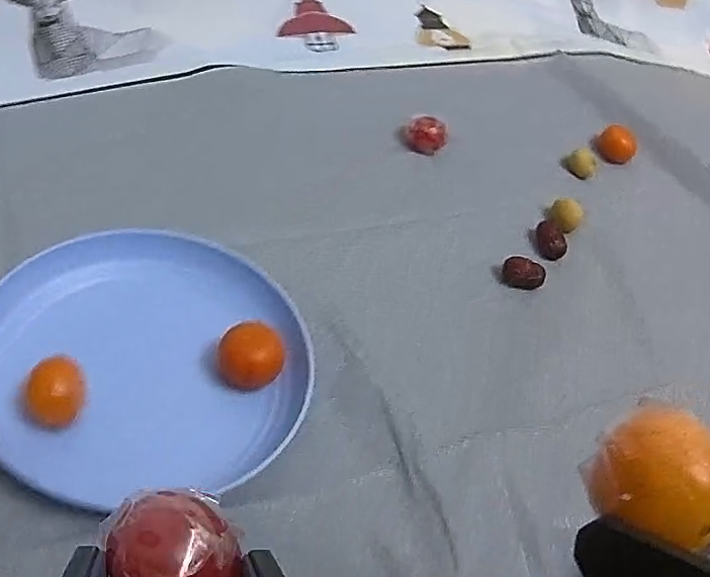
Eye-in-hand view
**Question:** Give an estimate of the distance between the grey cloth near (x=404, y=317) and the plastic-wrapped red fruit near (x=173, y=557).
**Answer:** ~35.9 centimeters

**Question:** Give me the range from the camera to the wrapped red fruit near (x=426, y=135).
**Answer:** ~60.5 centimeters

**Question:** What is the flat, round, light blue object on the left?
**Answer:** It is a light blue plate.

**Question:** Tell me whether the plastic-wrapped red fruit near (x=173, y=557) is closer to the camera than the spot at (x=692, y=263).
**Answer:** yes

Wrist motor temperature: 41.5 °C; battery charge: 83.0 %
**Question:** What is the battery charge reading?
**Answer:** The battery charge is 83.0 %.

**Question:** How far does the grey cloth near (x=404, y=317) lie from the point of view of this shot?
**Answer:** ~48.3 centimeters

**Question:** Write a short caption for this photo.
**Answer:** Small fruits are spread over a grey cloth and a round plate as seen from a gripper's camera.

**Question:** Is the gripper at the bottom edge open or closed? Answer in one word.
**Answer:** Open

